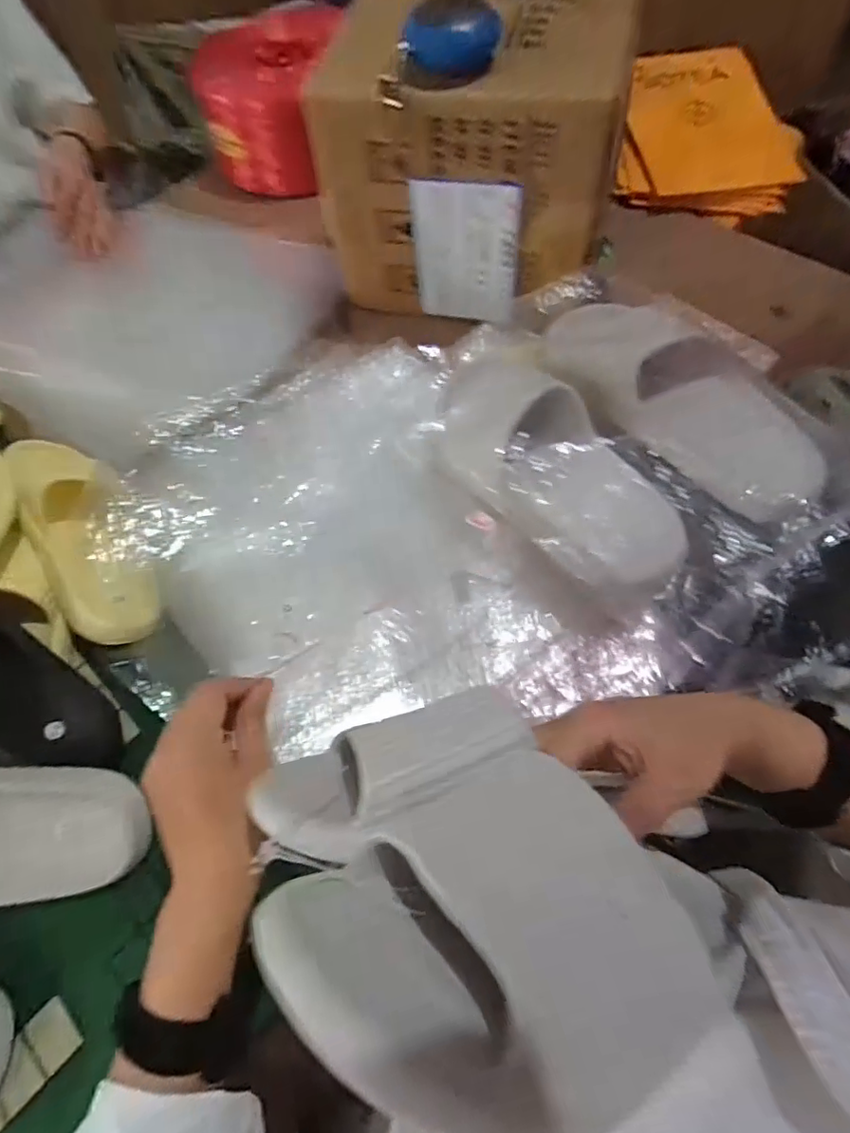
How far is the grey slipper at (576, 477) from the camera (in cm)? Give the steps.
Edges: (452, 378), (678, 570)
Physical size across the line of sight ≈ 24.3 cm
Size in pixels = √((678 − 452)² + (570 − 378)²) = 297 px
Focal length ≈ 560 px
Distance from the camera = focal length × physical size / size in pixels = 560 × 24.3 / 297 = 45.8 cm
